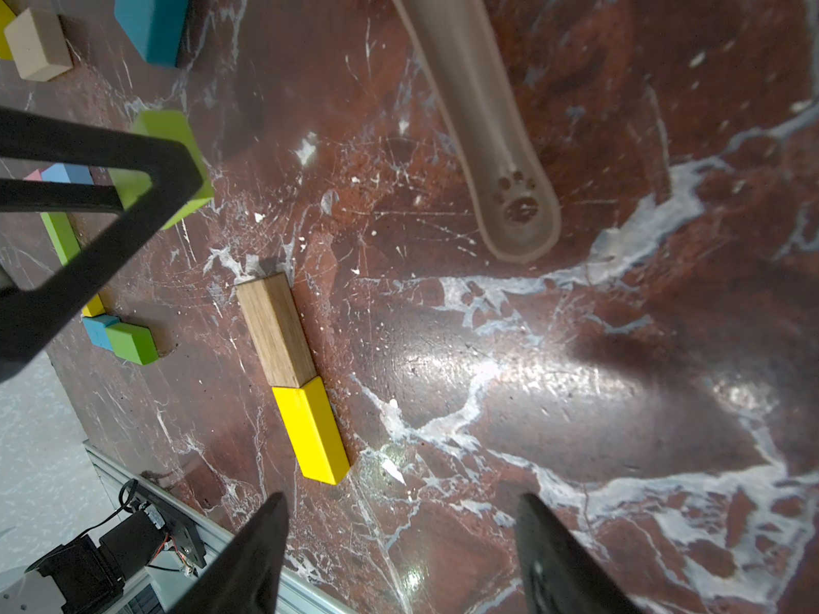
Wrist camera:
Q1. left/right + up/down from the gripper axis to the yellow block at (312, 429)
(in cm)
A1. It's 5.3 centimeters left and 6.0 centimeters down in the gripper's frame.

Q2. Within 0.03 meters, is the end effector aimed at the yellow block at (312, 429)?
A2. no

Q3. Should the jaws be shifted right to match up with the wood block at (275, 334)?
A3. no

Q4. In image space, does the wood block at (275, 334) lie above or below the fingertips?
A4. In the 2D image, the wood block at (275, 334) is above the fingertips.

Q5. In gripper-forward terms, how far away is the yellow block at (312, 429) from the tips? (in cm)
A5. 8.7 centimeters ahead.

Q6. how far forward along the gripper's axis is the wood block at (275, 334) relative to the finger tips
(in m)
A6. 0.100 meters ahead.

